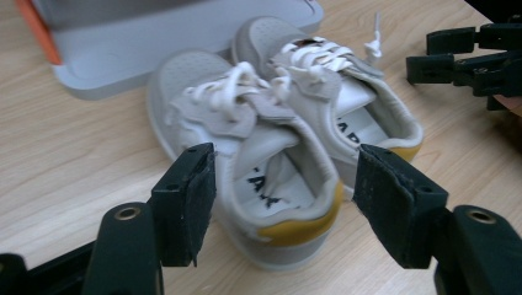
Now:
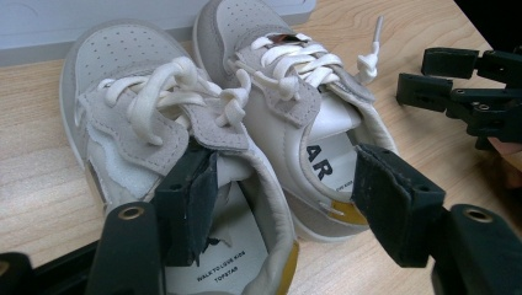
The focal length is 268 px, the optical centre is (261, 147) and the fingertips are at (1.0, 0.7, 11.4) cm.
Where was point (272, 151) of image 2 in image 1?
[310, 122]
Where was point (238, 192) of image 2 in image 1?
[288, 159]
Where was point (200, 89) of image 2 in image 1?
[254, 84]
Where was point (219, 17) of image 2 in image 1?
[252, 36]
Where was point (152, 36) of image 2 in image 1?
[207, 57]
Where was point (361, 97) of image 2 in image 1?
[372, 75]
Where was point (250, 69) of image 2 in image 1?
[285, 66]
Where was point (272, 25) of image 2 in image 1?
[293, 34]
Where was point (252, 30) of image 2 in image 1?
[279, 40]
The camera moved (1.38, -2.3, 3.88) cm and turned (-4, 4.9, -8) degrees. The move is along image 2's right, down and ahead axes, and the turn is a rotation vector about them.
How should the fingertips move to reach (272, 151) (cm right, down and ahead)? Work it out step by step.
In image 1: (310, 122)
Lens distortion: small
Corrected for the turn = (310, 122) rotated by (4, -4.9, 8) degrees = (291, 109)
Parallax in y = 109 - 151 = -42 px
Pixels from centre = 109 - 147 = -38 px
Depth = (focal length · move down - pixels from centre · move ahead) / parallax = (268 · (-2.3) - (-38) · 3.88) / (-42) = (-616.4 - (-147.44)) / (-42) = -468.96 / (-42) = 11.2 cm
Right of the camera = (x - centre x) · depth / focal length = (272 - 261) · 11.2 / 268 = 0.5 cm
Down from the camera = (y - centre y) · depth / focal length = (151 - 147) · 11.2 / 268 = 0.2 cm
Offset = (right, down, depth) - fingertips = (0.5, 0.2, 11.2) - (1.0, 0.7, 11.4) = (-0.5, -0.5, -0.2) cm
If I closed now, would that point be between the fingertips? yes
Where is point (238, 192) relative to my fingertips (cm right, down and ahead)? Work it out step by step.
In image 1: (288, 159)
Lens distortion: small
Corrected for the turn = (288, 159) rotated by (4, -4.9, 8) degrees = (264, 142)
Parallax in y = 142 - 192 = -50 px
Pixels from centre = 142 - 147 = -5 px
Depth = (focal length · move down - pixels from centre · move ahead) / parallax = (268 · (-2.3) - (-5) · 3.88) / (-50) = (-616.4 - (-19.4)) / (-50) = -597 / (-50) = 11.9 cm
Right of the camera = (x - centre x) · depth / focal length = (238 - 261) · 11.9 / 268 = -1.0 cm
Down from the camera = (y - centre y) · depth / focal length = (192 - 147) · 11.9 / 268 = 2.0 cm
Offset = (right, down, depth) - fingertips = (-1.0, 2.0, 11.9) - (1.0, 0.7, 11.4) = (-2.0, 1.3, 0.5) cm
If I closed now, would that point be between the fingertips? maybe
